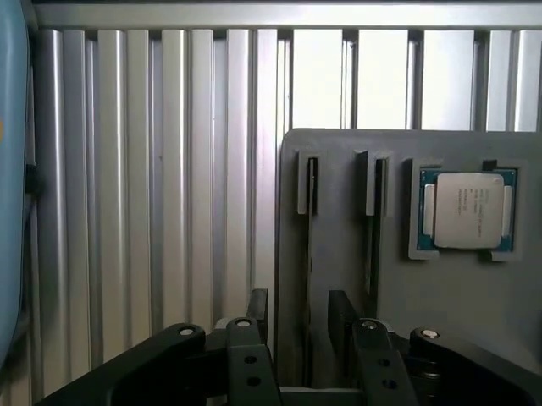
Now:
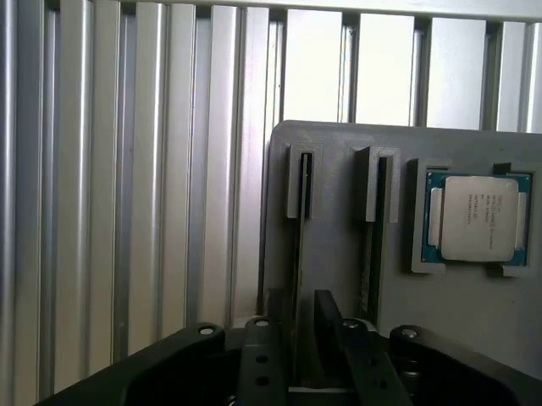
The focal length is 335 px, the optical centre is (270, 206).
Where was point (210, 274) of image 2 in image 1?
[232, 264]
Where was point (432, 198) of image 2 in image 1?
[425, 193]
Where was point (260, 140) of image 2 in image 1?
[272, 147]
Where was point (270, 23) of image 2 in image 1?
[278, 41]
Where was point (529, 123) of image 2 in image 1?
[517, 121]
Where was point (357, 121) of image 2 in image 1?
[358, 126]
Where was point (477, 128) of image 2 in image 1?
[467, 128]
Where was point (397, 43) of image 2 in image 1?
[393, 54]
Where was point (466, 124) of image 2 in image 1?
[457, 125]
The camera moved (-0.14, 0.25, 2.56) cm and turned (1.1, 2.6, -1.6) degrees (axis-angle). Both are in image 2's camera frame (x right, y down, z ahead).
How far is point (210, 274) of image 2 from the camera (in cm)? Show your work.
Match in image 1: (232, 264)
Lens distortion: small
Without the rotation = (232, 264) rotated by (-1.1, -2.6, 1.6) degrees = (215, 270)
Shift in x = 215 - 210 = 5 px, too small to triangulate
Estimated depth ≈ 18.2 cm
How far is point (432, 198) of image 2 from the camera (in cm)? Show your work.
Match in image 1: (425, 193)
Lens distortion: small
Without the rotation = (425, 193) rotated by (-1.1, -2.6, 1.6) degrees = (407, 204)
Shift in x = 407 - 432 = -25 px
Pixels from centre = 407 - 270 = 137 px
Depth = (focal length · move right - pixels from centre · move ahead) / shift = (335 · (-0.14) - 137 · 2.56) / (-25) = (-46.9 - 350.72) / (-25) = -397.62 / (-25) = 15.9 cm
